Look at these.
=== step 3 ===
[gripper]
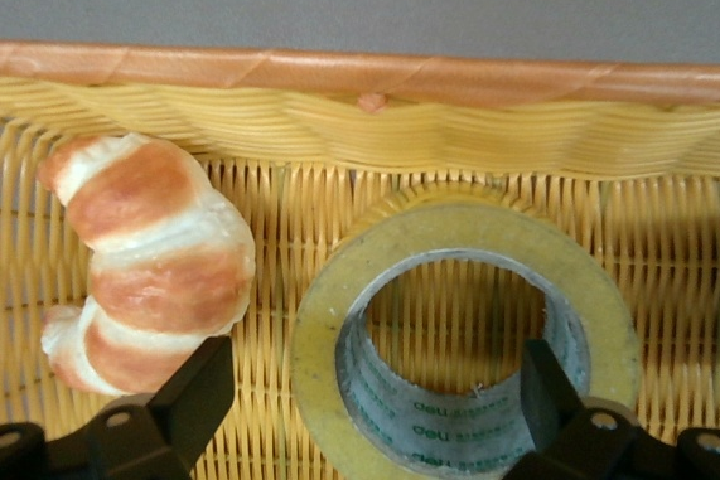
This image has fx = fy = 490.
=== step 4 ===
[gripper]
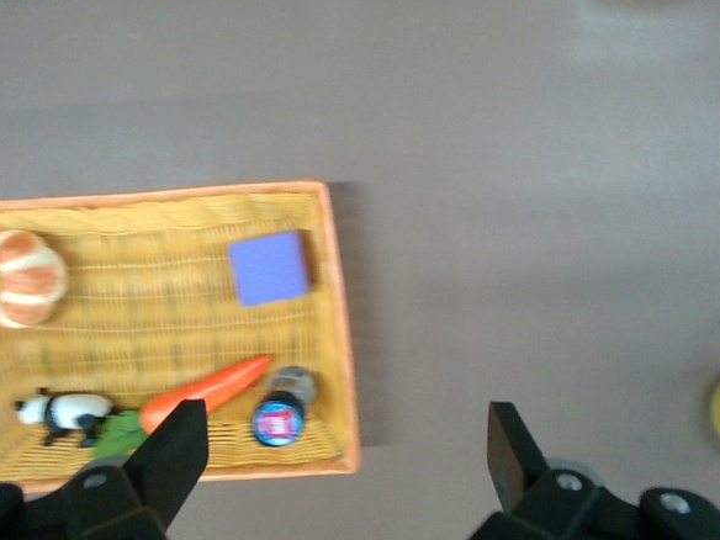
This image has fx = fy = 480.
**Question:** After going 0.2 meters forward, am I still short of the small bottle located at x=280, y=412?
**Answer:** Yes.

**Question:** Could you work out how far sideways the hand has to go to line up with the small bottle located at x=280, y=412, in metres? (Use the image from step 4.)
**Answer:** Left 0.077 meters.

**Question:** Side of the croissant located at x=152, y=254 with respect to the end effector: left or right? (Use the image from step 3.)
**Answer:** Left.

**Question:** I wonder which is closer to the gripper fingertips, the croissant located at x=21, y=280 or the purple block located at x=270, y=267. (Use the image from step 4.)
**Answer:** The purple block.

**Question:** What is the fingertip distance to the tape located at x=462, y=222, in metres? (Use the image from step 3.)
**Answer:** 0.059 meters.

